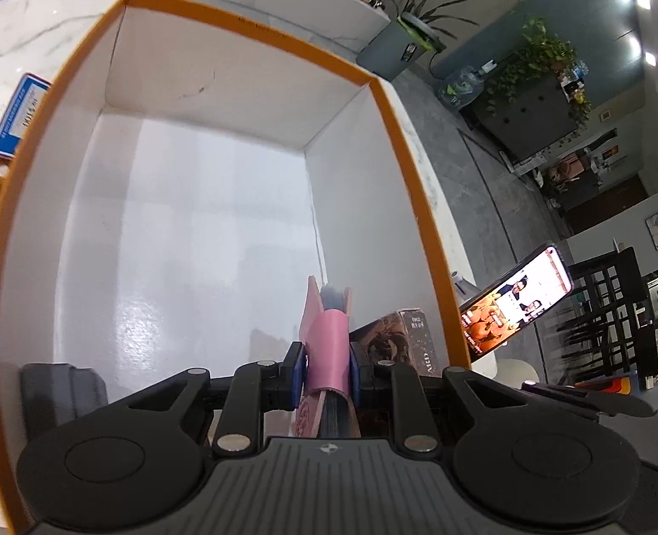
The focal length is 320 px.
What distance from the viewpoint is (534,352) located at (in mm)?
1683

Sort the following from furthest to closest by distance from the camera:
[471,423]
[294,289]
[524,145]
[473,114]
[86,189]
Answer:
[524,145], [473,114], [294,289], [86,189], [471,423]

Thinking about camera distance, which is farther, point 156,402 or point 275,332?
point 275,332

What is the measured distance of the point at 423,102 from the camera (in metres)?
1.92

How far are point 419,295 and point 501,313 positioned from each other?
0.15m

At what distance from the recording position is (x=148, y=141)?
0.731 feet

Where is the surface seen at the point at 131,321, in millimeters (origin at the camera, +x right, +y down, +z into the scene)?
(-126, 34, 173)

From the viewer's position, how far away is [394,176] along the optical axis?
0.24 m

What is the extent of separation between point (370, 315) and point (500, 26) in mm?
2572

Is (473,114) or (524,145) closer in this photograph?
(473,114)

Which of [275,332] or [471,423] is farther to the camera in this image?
[275,332]

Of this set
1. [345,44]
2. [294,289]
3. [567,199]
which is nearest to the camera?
[294,289]

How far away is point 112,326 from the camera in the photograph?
6.46 inches

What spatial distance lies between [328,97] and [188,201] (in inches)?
6.26

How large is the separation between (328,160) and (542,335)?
88.33 inches

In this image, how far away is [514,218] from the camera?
222.9 centimetres

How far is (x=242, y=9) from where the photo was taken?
113.8 cm

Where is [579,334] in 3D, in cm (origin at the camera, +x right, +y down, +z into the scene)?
(235.4, 61.0, 225.8)

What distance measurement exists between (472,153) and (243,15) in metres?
1.82

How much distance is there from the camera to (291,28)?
130.3 centimetres

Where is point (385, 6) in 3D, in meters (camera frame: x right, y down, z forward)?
(0.342, -1.589, 1.430)

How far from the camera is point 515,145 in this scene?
2.69m

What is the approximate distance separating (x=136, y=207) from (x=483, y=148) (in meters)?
2.86
